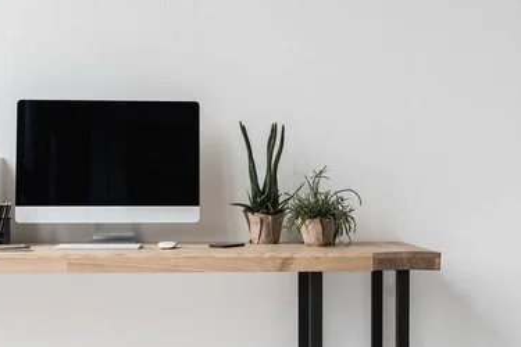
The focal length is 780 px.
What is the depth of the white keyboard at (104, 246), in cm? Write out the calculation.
Opposite edges: (55, 246), (142, 246)
Actual span: about 27.2 cm
Span in the image = 142 - 55 = 87 px
Depth = focal length * actual span / span in the image = 780 * 27.2 / 87 = 243.9 cm
